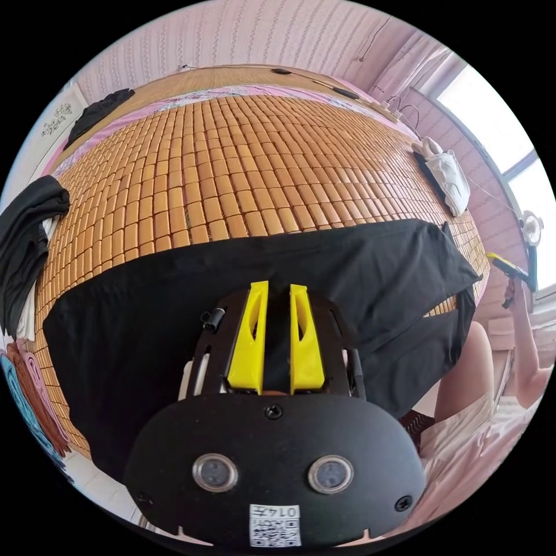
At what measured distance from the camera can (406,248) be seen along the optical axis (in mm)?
255

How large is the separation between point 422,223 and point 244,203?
0.394 metres

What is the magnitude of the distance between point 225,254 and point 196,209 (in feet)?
0.291

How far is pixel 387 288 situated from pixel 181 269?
0.958 ft

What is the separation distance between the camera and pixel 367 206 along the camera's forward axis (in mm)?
263

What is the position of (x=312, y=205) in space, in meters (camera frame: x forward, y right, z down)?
(0.237, 0.049, -0.122)

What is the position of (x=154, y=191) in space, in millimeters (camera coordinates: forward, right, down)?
(189, -204, -148)

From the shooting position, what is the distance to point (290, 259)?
0.204 m

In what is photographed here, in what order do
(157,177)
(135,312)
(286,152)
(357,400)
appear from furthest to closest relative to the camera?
(286,152) > (157,177) > (135,312) > (357,400)

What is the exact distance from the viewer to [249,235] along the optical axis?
20.7cm

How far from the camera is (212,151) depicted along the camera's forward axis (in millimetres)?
225

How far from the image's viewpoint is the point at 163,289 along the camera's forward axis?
0.522 feet

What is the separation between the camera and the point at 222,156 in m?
0.227

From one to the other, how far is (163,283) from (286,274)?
0.490 ft

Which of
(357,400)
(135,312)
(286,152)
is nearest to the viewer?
(357,400)

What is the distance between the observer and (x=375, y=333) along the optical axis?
8.21 inches

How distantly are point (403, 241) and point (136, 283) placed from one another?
431mm

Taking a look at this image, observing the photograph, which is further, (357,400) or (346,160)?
(346,160)

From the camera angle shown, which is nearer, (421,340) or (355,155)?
(421,340)

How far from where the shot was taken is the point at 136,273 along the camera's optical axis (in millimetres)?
153

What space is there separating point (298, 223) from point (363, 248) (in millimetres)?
107

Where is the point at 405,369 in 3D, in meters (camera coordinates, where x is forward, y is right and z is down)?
(0.205, 0.210, 0.145)

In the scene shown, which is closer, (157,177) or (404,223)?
(157,177)
